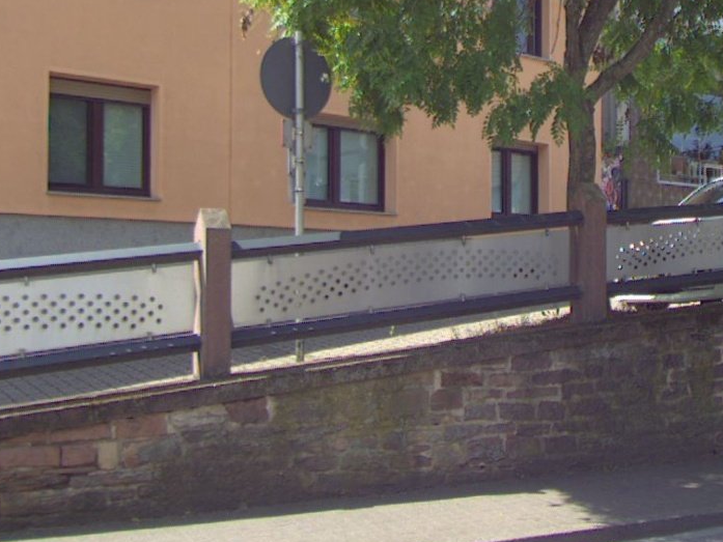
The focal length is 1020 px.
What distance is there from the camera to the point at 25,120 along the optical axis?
11.8 metres

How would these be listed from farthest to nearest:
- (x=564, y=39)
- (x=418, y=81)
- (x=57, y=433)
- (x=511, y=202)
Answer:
(x=511, y=202)
(x=564, y=39)
(x=418, y=81)
(x=57, y=433)

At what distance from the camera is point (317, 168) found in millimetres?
14532

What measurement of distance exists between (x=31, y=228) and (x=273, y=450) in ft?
20.1

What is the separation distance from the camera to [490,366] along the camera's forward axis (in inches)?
298

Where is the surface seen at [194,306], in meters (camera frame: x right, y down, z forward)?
(-1.11, 0.23, 6.98)

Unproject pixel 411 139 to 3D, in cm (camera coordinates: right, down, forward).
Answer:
(75, -188, 1509)

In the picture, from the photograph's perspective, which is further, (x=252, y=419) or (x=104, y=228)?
(x=104, y=228)

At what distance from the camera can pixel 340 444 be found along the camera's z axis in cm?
700

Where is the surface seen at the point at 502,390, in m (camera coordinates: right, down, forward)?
(1.06, 0.86, 7.58)

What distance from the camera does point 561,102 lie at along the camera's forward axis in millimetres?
7210

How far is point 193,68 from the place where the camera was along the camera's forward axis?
12952mm

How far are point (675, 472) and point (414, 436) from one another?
2.21m

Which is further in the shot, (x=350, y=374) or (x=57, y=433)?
(x=350, y=374)

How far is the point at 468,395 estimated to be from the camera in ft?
24.6

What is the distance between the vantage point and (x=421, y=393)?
7317 mm

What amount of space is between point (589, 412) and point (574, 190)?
69.5 inches

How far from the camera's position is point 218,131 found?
1314cm

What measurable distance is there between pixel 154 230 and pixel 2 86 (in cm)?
231

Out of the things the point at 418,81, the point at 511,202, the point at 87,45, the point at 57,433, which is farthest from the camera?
the point at 511,202

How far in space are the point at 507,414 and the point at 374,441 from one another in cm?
113

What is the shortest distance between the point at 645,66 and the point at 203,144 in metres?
5.88

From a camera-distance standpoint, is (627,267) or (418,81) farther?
(627,267)
